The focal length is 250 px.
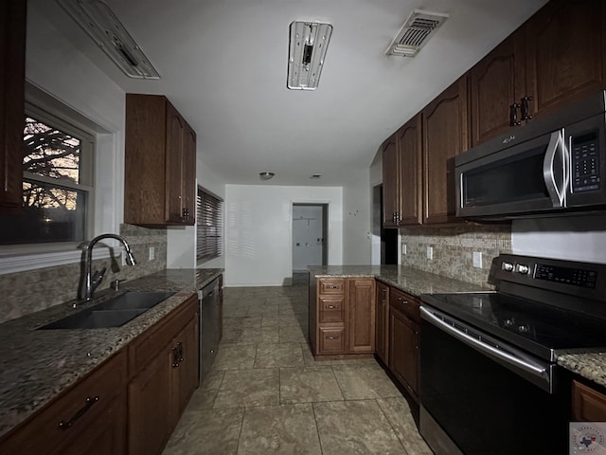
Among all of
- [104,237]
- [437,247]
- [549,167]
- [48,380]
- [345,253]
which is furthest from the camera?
[345,253]

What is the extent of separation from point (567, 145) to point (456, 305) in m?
0.83

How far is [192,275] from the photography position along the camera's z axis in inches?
93.2

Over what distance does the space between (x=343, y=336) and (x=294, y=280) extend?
4134 mm

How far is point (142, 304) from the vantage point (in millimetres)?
1679

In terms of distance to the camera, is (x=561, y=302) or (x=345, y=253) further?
(x=345, y=253)

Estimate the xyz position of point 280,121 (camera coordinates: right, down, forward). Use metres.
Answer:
(-0.21, -1.00, 2.38)

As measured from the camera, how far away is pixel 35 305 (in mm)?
1252

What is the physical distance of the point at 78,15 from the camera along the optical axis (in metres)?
1.20

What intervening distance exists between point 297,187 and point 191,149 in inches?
133

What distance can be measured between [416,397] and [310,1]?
2357 mm

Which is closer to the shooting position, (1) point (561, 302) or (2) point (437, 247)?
(1) point (561, 302)

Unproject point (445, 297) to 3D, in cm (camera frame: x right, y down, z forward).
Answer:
(84, 41, 147)

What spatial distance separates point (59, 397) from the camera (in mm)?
700

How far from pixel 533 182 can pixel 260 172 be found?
3.82 meters

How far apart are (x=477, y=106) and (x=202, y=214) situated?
3.83 meters

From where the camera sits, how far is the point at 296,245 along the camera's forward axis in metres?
8.28

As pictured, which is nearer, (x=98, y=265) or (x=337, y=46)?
(x=337, y=46)

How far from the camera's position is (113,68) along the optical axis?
64.7 inches

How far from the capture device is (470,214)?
1480 millimetres

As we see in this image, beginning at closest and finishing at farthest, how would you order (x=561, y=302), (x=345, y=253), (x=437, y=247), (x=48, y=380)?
(x=48, y=380) < (x=561, y=302) < (x=437, y=247) < (x=345, y=253)

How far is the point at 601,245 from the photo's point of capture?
1.18 m

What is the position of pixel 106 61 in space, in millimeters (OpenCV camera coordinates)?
(-1231, -1041, 1570)
